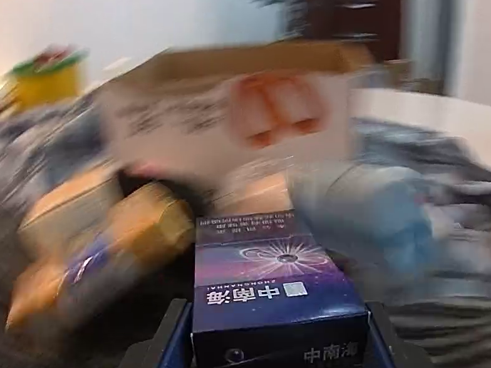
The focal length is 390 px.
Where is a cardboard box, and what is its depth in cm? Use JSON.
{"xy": [275, 310], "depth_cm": 10.5}
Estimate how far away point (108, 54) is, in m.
1.118
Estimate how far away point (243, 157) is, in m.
0.299
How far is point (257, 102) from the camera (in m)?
0.274
